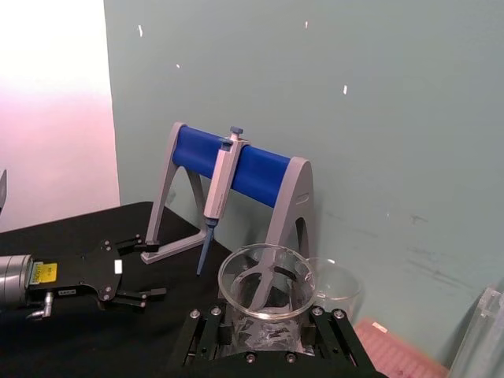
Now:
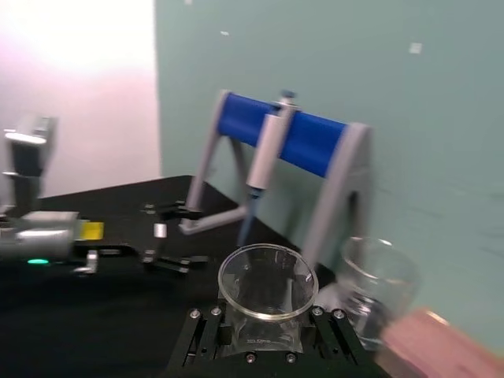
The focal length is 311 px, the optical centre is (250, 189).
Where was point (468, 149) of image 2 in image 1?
[393, 177]
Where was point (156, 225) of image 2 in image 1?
[113, 262]
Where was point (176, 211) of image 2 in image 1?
[134, 245]
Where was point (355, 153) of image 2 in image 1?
[298, 184]
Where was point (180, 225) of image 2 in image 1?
[141, 254]
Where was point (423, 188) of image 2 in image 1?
[361, 211]
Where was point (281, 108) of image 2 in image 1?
[232, 144]
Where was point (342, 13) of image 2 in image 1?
[283, 56]
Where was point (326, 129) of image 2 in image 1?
[273, 162]
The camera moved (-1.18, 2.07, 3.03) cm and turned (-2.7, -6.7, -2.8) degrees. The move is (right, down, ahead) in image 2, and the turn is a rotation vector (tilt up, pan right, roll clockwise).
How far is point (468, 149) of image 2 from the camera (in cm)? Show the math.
Same point in image 1: (393, 177)
Lens distortion: small
Without the rotation = (393, 177) rotated by (2.7, 6.7, 2.8) degrees = (441, 169)
Disparity in x = 441 - 468 = -27 px
Pixels from centre = 441 - 250 = 191 px
Depth = (focal length * move right - pixels from centre * move ahead) / disparity = (311 * (-1.18) - 191 * 3.03) / (-27) = (-366.98 - 578.73) / (-27) = -945.71 / (-27) = 35.0 cm
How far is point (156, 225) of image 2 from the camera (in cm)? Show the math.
Same point in image 1: (113, 262)
Lens distortion: small
Without the rotation = (113, 262) rotated by (2.7, 6.7, 2.8) degrees = (153, 238)
Disparity in y = 238 - 225 = 13 px
Pixels from centre = 238 - 189 = 49 px
Depth = (focal length * move down - pixels from centre * move ahead) / disparity = (311 * 2.07 - 49 * 3.03) / 13 = (643.77 - 148.47) / 13 = 495.3 / 13 = 38.1 cm
